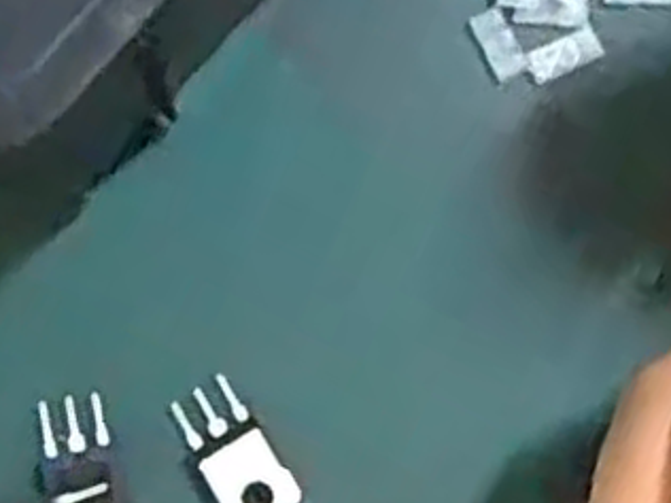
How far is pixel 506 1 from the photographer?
31.4cm

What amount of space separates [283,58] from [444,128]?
39 millimetres

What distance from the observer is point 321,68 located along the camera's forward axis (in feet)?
1.03

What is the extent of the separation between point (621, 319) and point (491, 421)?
35mm

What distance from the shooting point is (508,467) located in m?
0.30

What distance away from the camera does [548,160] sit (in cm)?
31.0

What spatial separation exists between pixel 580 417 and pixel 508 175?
0.174 feet

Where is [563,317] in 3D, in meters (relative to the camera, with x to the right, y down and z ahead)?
(0.048, 0.014, 0.305)

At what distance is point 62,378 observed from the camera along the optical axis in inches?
11.67

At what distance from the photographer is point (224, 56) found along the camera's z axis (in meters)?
0.31

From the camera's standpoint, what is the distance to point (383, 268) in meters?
0.31

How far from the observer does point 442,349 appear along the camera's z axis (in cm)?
30.4

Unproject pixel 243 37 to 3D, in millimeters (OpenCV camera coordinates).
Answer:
(-20, -47, 314)

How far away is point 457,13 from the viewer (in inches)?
12.37

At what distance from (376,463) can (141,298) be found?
59mm

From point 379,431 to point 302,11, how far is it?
0.09 meters

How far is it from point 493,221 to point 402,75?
0.04 metres

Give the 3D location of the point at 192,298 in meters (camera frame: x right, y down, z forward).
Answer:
(-0.030, 0.010, 0.302)
